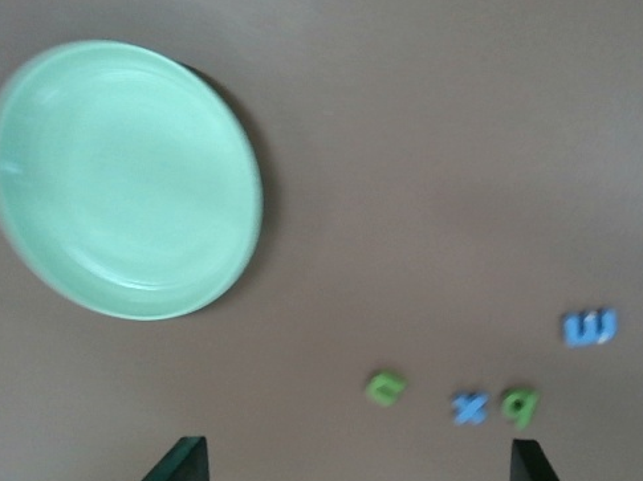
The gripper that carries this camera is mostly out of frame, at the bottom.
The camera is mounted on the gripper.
To line the gripper up with the green plate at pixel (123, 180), it needs to move 192 millimeters to the left.
